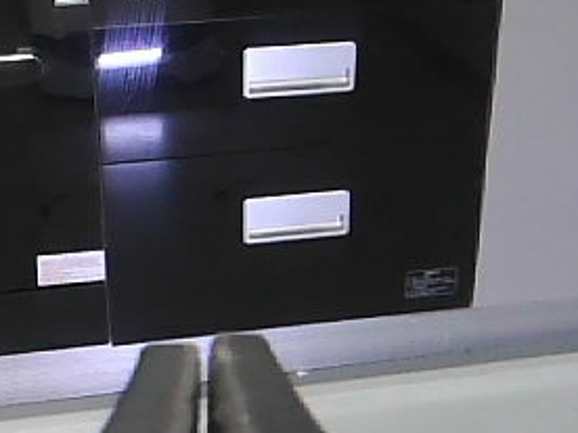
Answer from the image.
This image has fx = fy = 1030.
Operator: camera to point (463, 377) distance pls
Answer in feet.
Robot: 5.7 feet
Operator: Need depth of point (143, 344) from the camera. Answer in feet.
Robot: 5.3 feet
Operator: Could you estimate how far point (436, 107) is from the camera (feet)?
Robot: 5.1 feet
